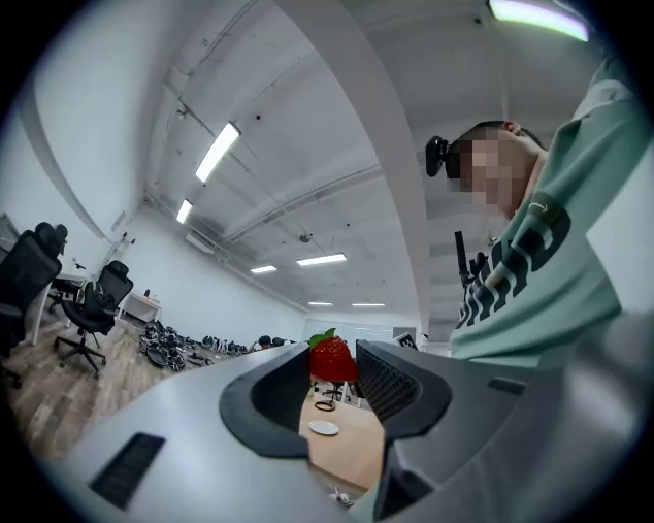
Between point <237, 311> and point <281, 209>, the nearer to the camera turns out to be point <281, 209>.
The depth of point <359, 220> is 3.24 metres.
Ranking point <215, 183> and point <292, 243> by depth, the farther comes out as point <292, 243>.
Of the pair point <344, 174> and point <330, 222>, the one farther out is point <330, 222>.
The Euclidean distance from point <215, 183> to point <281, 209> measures 1.59 metres.
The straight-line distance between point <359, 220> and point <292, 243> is 2.18 metres.
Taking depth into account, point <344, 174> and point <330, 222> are 1.29 metres apart.
